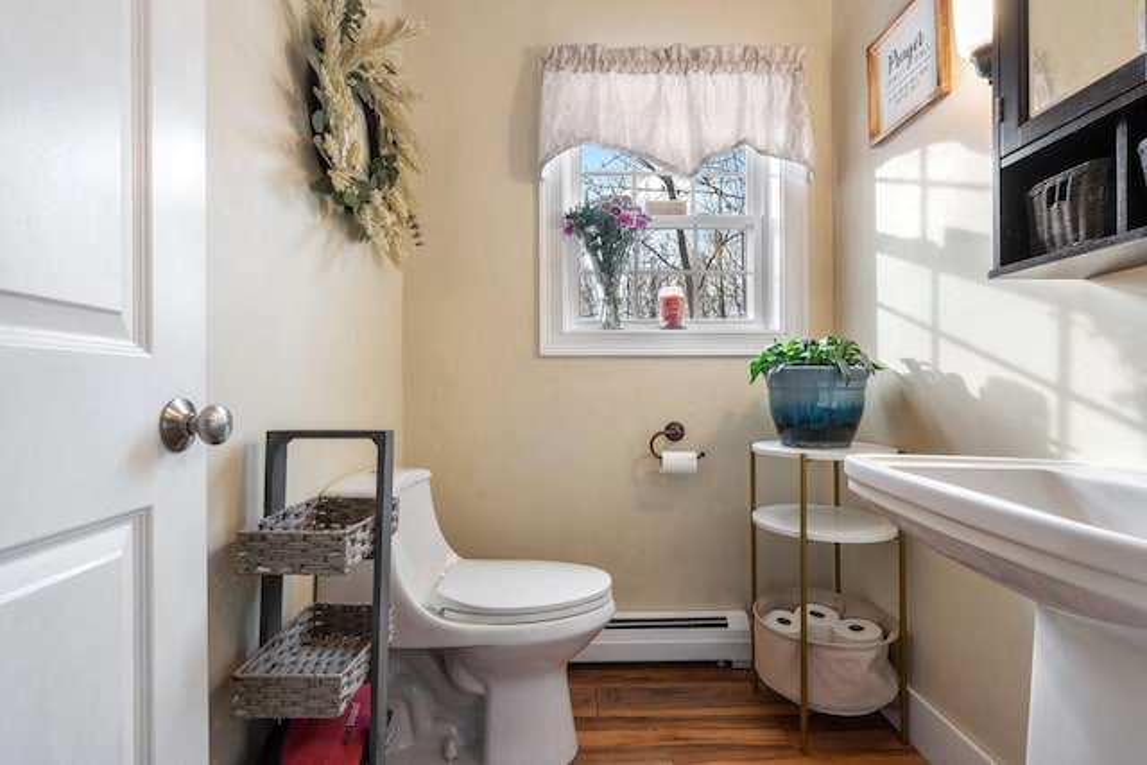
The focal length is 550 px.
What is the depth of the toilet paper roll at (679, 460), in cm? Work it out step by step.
Edge pixels: (660, 462), (698, 462)
Actual span ≈ 12.7 cm
Span in the image = 698 - 660 = 38 px
Depth = focal length * actual span / span in the image = 550 * 12.7 / 38 = 183.8 cm
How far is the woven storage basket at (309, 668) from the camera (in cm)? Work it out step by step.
Edge pixels: (230, 677), (368, 677)
Actual span ≈ 23.5 cm
Span in the image = 368 - 230 = 138 px
Depth = focal length * actual span / span in the image = 550 * 23.5 / 138 = 93.7 cm
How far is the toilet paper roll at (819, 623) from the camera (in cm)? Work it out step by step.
Edge pixels: (793, 622), (840, 622)
Actual span ≈ 13.8 cm
Span in the image = 840 - 793 = 47 px
Depth = focal length * actual span / span in the image = 550 * 13.8 / 47 = 161.5 cm
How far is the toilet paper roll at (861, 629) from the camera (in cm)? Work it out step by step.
Edge pixels: (833, 630), (883, 630)
Actual span ≈ 14.0 cm
Span in the image = 883 - 833 = 50 px
Depth = focal length * actual span / span in the image = 550 * 14.0 / 50 = 154.0 cm
